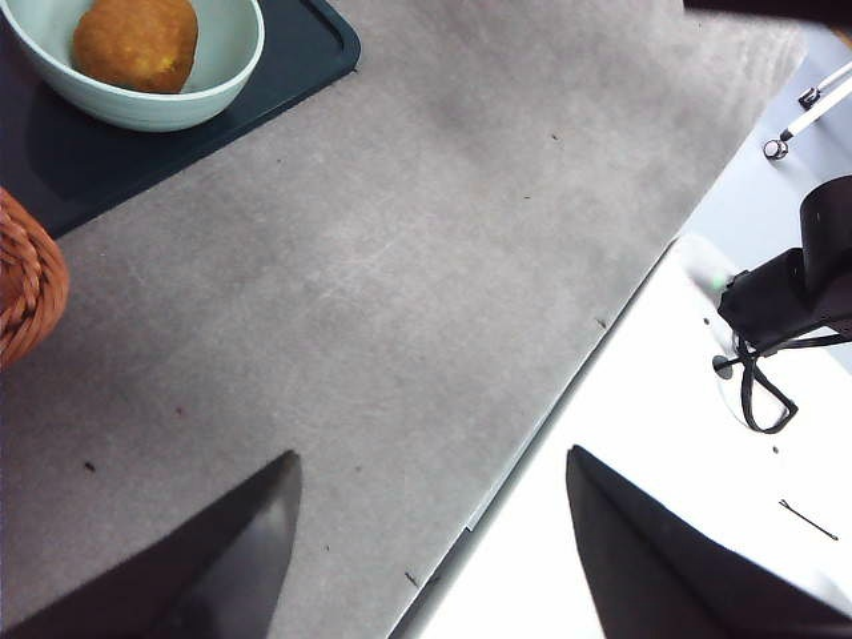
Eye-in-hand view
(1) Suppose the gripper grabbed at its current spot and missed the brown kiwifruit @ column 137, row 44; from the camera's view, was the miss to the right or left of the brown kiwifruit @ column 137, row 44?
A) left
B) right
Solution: B
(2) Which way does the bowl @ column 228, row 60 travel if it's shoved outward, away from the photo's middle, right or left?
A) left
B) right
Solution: A
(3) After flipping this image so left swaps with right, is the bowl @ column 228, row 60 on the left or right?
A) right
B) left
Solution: A
